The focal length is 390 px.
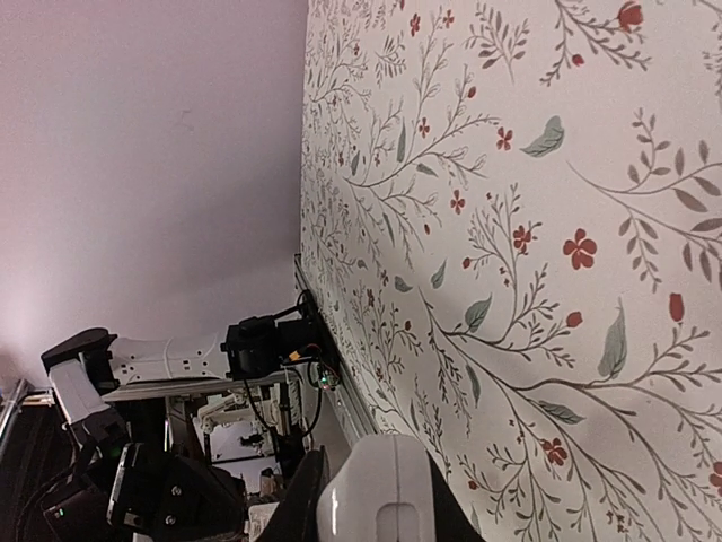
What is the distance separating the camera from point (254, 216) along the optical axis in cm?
71.3

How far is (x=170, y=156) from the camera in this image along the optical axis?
1.996 feet

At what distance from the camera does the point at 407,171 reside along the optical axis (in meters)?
0.275

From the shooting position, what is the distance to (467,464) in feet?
0.753

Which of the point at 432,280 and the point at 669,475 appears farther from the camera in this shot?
the point at 432,280

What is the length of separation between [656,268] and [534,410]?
9.6cm

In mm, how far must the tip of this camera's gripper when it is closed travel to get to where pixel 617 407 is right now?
102

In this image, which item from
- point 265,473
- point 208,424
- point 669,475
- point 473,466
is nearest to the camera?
point 669,475

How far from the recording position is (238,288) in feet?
2.528

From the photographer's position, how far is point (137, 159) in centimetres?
58.7

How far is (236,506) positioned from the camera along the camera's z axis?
19.3 cm

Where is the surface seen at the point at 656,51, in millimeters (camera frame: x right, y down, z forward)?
(98, -73, 88)

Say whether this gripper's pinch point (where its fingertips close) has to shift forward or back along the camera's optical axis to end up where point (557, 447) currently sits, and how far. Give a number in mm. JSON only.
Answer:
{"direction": "forward", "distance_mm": 59}

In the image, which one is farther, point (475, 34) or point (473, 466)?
point (473, 466)

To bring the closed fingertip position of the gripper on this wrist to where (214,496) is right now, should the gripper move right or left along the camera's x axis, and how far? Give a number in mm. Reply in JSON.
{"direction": "left", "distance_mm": 92}

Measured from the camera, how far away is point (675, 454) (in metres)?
0.094

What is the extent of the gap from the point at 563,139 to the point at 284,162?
24.01 inches

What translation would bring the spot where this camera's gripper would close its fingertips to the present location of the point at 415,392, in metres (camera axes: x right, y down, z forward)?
(0.041, 0.047, 0.206)

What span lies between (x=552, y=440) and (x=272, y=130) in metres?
0.646

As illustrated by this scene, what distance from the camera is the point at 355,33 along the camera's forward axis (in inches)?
13.39

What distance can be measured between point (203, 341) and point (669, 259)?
1.822 feet

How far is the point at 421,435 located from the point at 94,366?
488mm

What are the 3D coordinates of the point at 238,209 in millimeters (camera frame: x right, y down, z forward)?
(-235, -113, 697)

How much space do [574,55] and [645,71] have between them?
0.114ft

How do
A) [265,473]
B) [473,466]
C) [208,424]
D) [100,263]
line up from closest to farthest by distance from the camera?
[473,466] < [100,263] < [208,424] < [265,473]

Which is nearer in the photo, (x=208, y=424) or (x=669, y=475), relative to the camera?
(x=669, y=475)

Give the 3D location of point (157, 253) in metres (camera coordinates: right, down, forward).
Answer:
(-0.400, -0.030, 0.677)
